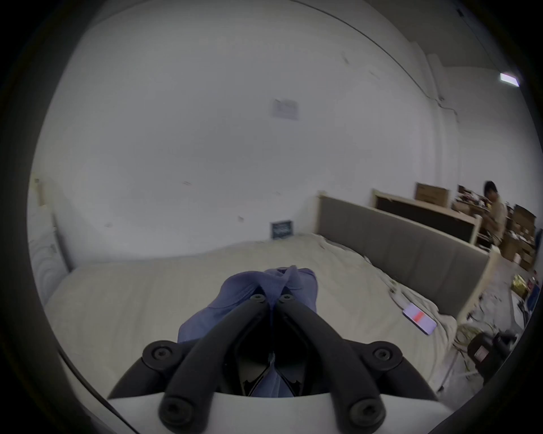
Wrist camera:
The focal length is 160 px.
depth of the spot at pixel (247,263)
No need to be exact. approximately 86 cm
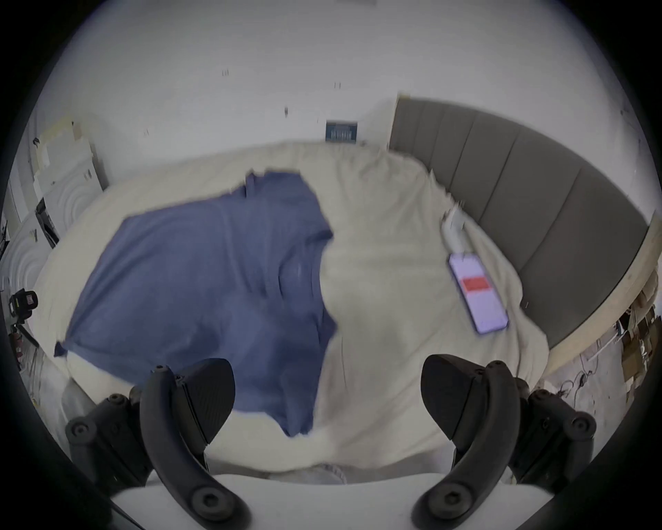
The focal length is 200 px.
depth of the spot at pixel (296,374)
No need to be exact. approximately 21 cm
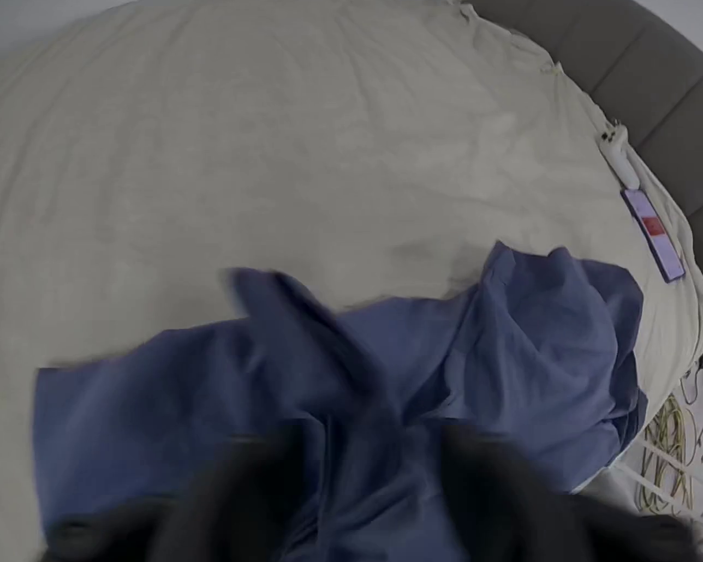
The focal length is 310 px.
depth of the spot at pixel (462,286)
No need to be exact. approximately 21 cm
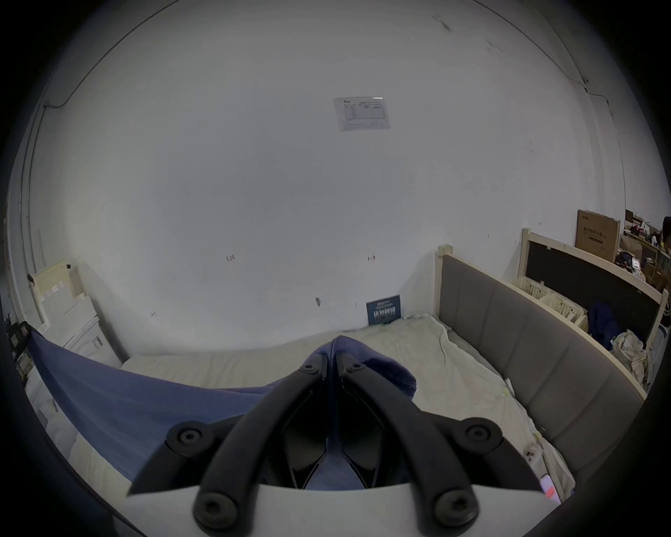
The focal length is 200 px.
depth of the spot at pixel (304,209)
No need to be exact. approximately 77 cm
